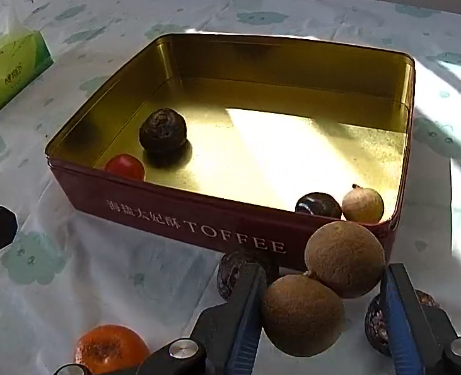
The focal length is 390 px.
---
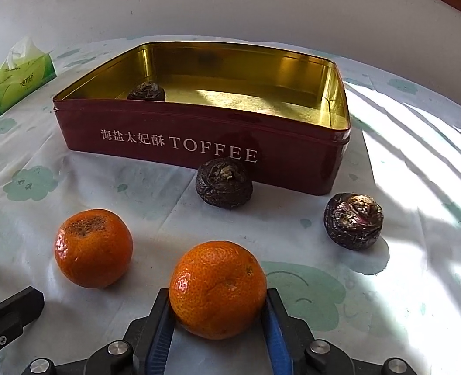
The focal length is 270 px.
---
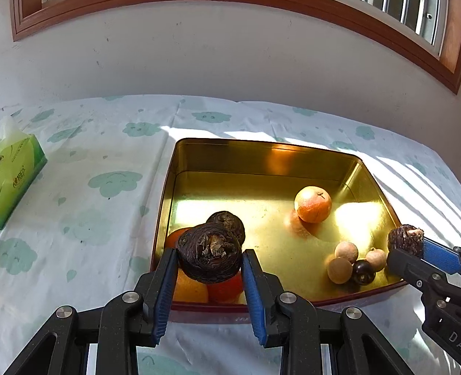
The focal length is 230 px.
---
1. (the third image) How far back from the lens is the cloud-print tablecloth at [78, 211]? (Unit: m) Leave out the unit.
0.21
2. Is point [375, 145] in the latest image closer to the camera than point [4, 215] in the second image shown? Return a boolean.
false
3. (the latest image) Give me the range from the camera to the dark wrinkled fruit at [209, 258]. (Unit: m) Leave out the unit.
0.11
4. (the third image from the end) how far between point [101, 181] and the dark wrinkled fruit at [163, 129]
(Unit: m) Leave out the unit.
0.08
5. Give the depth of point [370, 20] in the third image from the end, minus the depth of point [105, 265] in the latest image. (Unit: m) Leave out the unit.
0.25
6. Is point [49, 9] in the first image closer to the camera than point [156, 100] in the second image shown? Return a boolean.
false
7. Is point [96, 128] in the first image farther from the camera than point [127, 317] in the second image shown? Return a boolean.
true
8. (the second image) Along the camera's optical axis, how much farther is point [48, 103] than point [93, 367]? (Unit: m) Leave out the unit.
0.24
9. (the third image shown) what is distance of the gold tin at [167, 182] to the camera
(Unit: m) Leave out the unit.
0.19
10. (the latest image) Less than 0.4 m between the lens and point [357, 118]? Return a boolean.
false
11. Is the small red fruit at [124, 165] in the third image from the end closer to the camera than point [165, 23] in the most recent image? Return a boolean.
true
